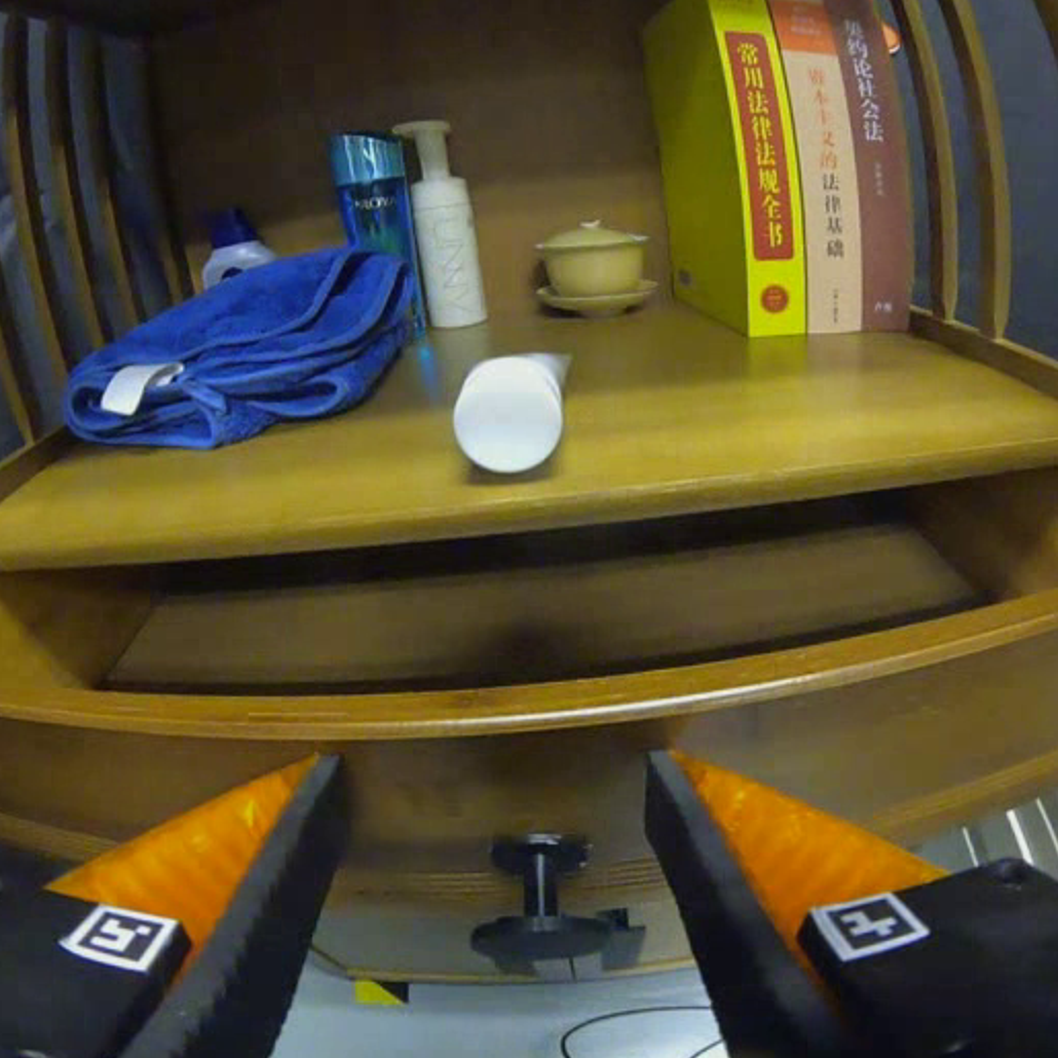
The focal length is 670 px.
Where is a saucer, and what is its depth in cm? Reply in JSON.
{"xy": [594, 305], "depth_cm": 48.2}
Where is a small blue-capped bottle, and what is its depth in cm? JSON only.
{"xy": [233, 245], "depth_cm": 49.7}
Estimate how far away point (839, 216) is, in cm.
33.5
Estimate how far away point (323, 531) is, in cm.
23.6
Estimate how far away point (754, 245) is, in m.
0.353
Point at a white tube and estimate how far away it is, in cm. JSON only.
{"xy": [512, 409], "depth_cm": 22.5}
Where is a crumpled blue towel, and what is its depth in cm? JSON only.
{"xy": [253, 352], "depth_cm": 31.9}
